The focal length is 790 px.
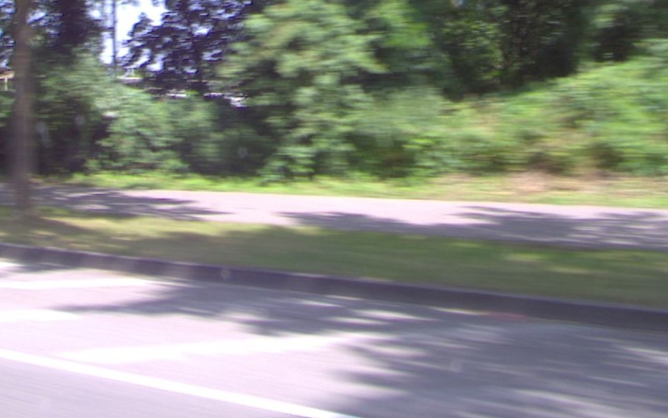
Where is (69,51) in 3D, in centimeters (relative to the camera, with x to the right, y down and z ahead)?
(-615, -351, 1761)

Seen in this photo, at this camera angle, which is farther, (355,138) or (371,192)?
(355,138)

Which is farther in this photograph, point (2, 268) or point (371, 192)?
point (371, 192)

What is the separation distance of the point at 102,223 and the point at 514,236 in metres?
5.28

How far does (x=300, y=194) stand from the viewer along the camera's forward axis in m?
14.0

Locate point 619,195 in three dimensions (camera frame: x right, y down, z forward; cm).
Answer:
(413, -25, 1312)

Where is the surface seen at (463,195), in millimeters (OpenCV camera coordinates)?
(1992, -239, 13559)

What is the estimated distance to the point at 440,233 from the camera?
10.3 metres

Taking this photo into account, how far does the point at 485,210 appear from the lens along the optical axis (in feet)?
39.7

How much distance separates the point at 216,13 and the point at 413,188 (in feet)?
40.0

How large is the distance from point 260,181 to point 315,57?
2.40m

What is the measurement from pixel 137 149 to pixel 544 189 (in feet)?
26.0

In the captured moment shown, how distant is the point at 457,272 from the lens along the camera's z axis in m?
8.05

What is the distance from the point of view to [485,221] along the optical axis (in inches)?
447

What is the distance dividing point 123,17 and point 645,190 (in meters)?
19.8

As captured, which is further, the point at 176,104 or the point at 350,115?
the point at 176,104

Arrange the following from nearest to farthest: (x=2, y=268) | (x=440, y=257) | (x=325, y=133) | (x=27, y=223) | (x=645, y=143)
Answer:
(x=2, y=268)
(x=440, y=257)
(x=27, y=223)
(x=645, y=143)
(x=325, y=133)

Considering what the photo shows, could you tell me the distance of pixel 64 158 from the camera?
17.4m

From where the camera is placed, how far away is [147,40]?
26118 mm

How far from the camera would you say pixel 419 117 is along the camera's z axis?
14730 millimetres

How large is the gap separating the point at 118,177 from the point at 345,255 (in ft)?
29.3

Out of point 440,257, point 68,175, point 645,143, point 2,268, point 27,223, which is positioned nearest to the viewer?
point 2,268

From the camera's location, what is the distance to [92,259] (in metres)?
8.37
